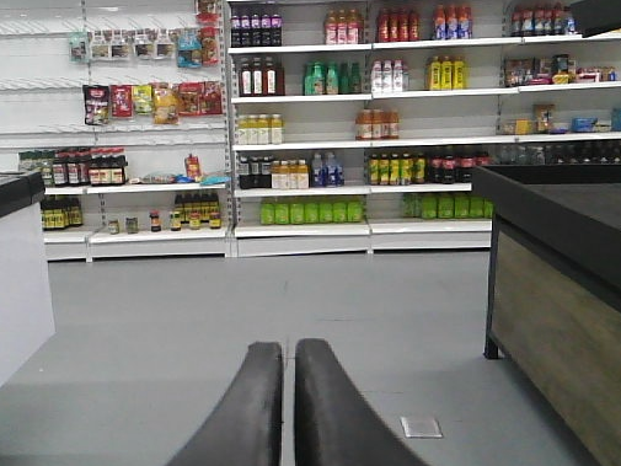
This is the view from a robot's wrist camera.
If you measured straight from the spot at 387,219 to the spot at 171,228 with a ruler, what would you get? 1.46 metres
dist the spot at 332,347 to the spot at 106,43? 2.64 metres
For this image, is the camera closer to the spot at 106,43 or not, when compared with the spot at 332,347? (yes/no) No
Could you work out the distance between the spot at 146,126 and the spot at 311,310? 1.91 metres
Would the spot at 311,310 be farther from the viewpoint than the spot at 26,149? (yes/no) No
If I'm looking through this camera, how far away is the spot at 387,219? 4.16 metres
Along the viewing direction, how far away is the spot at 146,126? 4.06 metres
